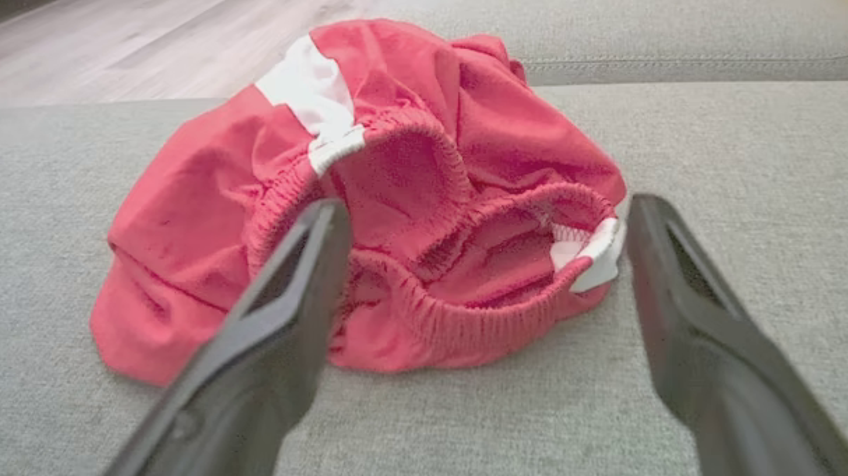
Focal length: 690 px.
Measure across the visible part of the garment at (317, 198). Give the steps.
Physical span ≈ 18.8 cm
Edge pixels: (120, 209), (623, 182)
Span in pixels = sqrt((623 - 120)^2 + (209 - 182)^2) = 504 px
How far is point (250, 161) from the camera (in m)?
0.246
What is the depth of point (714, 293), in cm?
8.8
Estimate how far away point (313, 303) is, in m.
0.091
